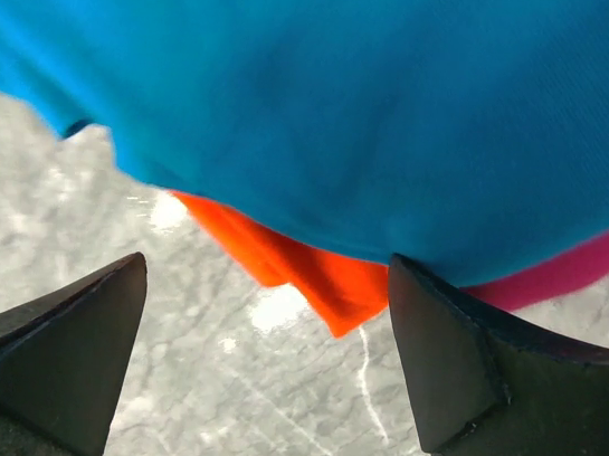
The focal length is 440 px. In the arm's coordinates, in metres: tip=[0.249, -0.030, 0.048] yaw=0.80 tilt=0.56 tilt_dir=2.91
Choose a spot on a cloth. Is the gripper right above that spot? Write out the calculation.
Cloth: at (417, 102)
Going straight down, the gripper lands at: (273, 254)
Error right in the picture ≈ 0.044 m
Error up in the picture ≈ 0.059 m
Picture right, in the arm's axes = (cos(yaw), sin(yaw)) = (cos(0.80), sin(0.80)) = (0.697, 0.717)
Picture up, in the arm's axes = (-sin(yaw), cos(yaw)) = (-0.717, 0.697)
Move = error right · picture right + error up · picture up = 0.044 · (0.697, 0.717) + 0.059 · (-0.717, 0.697) = (-0.012, 0.073) m
Target = tip + move = (0.249, -0.030) + (-0.012, 0.073) = (0.237, 0.043) m
Distance to move = √((-0.012)² + 0.073²) = 0.074 m
Lined up (within 0.02 m)? 0.074 ≥ 0.02, so no
